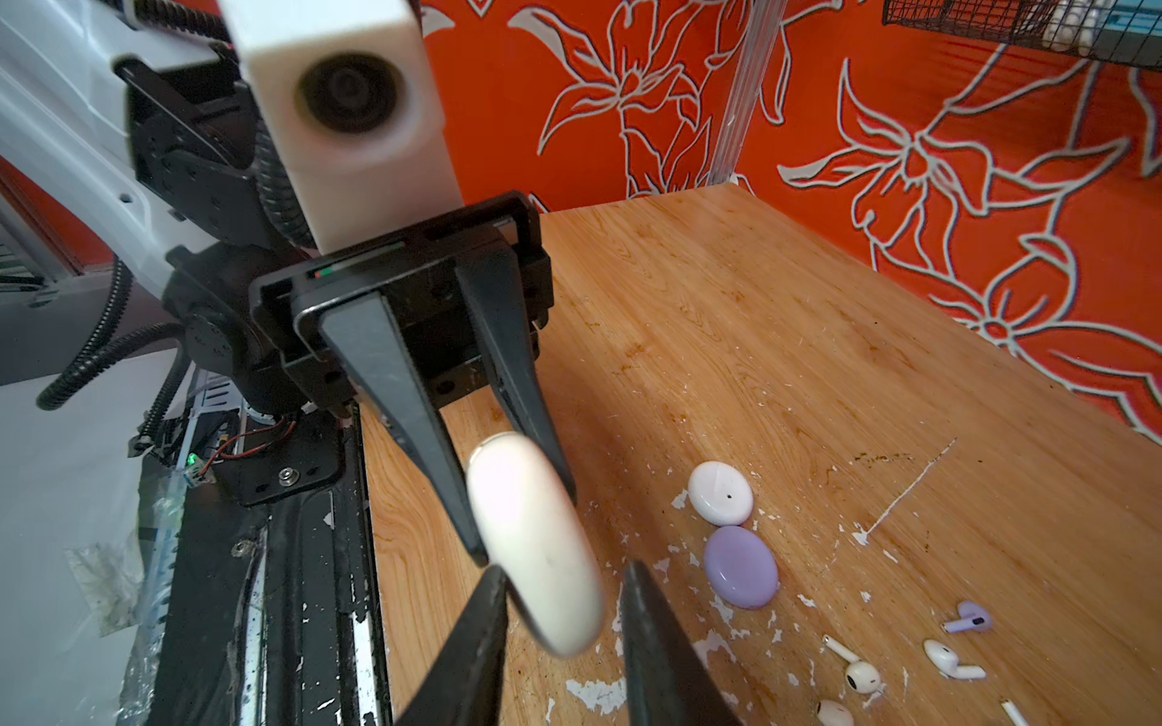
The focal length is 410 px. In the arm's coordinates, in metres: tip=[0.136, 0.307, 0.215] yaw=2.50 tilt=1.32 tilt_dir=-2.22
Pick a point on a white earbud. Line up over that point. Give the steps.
White earbud: pixel (861, 674)
Going straight down, the gripper lands at: (562, 583)
Offset right in the image ~ 0.188 m
Offset up in the image ~ 0.026 m, ignoring height (the point only appears below the landing spot because of the viewpoint)
Image right, in the arm's axes = (cos(yaw), sin(yaw)) = (cos(2.50), sin(2.50)) = (-0.801, 0.598)
Image up, in the arm's axes = (-sin(yaw), cos(yaw)) = (-0.598, -0.801)
Move = offset right * image right + offset up * image up = 0.188 * (-0.801, 0.598) + 0.026 * (-0.598, -0.801) = (-0.166, 0.092) m
Target = tip + move = (0.136, 0.307) + (-0.166, 0.092) = (-0.030, 0.399) m
Distance to move = sqrt((-0.166)**2 + 0.092**2) = 0.190 m
Lined up before the move (within 0.02 m)? 0.190 >= 0.02, so no
